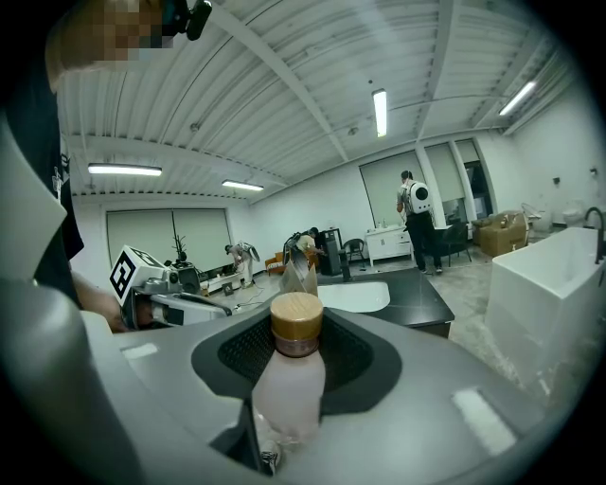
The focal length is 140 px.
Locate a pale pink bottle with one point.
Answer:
(287, 384)

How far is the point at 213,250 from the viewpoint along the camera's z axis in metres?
3.991

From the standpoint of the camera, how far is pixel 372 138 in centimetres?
266.9

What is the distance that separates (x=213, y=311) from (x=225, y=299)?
3422 millimetres

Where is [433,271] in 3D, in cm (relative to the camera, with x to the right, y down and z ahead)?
(210.1, 50.7, 181.1)

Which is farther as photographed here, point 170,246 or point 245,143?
point 170,246

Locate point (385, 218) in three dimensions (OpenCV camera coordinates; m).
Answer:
(2.089, -0.545, 3.293)

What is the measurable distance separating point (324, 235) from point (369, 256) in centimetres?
114.1

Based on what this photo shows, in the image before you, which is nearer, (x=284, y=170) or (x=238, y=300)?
(x=238, y=300)

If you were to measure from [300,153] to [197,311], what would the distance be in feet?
11.243

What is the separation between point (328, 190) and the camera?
3821mm

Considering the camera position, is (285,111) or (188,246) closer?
(285,111)

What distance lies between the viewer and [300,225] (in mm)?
4293

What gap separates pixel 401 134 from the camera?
8.280 ft

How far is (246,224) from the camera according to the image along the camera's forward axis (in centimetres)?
490.8

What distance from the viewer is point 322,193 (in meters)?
3.893

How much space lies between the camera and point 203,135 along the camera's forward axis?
5.211ft

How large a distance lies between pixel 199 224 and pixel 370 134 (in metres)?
4.962
